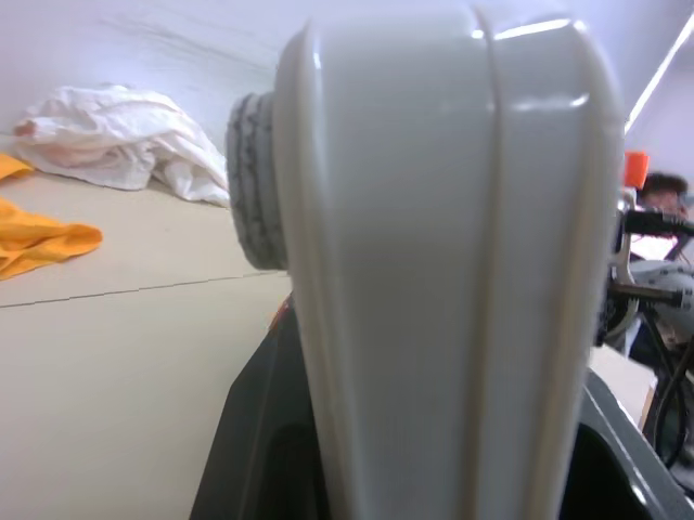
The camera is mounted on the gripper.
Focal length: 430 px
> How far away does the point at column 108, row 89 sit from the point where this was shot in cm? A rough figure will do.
59
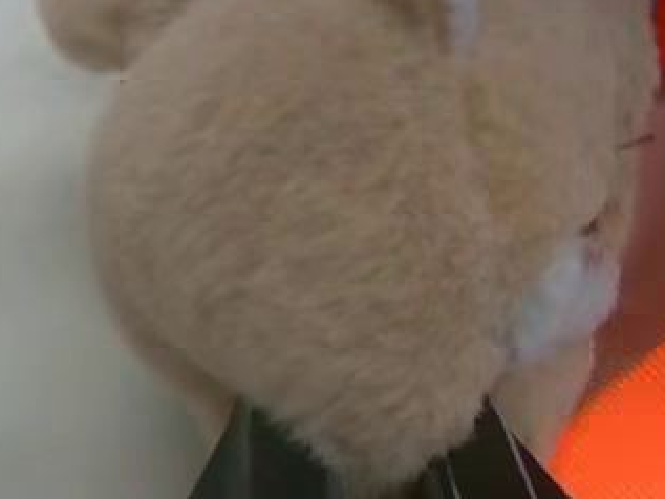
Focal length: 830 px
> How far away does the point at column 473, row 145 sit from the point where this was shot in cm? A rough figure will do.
7
